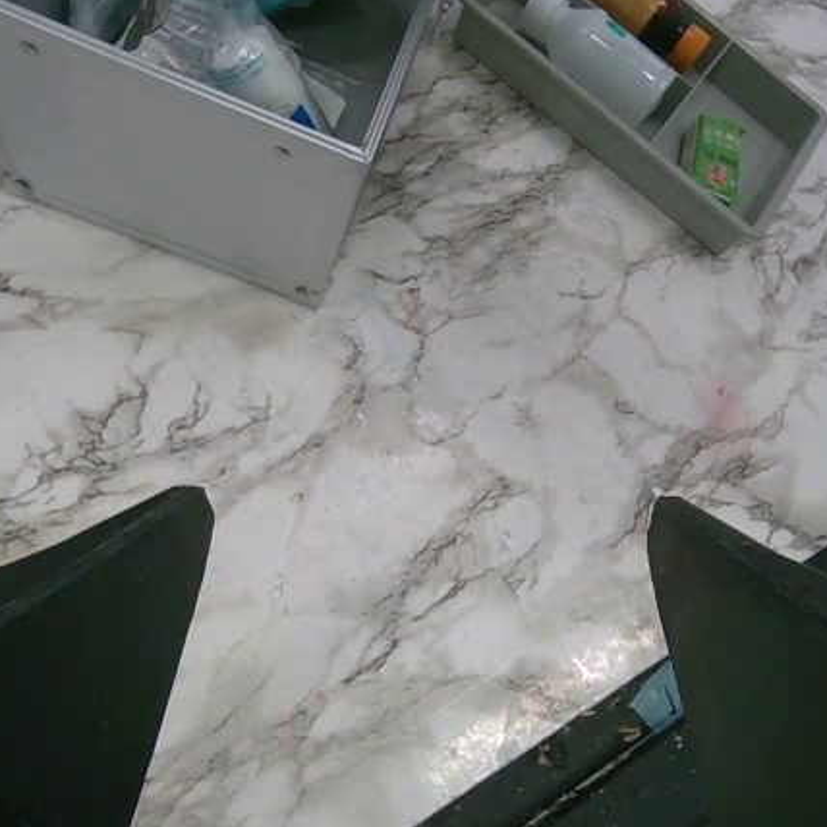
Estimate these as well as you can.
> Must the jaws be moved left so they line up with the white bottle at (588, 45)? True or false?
false
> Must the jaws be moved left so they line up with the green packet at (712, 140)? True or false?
false
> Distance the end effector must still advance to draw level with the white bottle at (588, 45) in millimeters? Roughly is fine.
384
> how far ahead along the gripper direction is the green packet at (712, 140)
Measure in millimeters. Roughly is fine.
368
